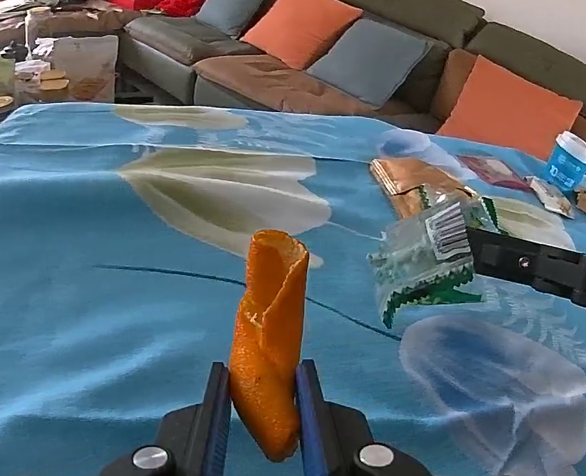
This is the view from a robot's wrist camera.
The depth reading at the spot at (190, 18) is 2.07 metres.
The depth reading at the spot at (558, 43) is 1.35 metres.
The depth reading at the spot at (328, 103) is 1.42 metres.
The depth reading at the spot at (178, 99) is 1.79 metres.
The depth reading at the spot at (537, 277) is 0.16 metres.
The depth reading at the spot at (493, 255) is 0.18 metres.
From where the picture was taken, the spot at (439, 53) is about 1.48 metres away.
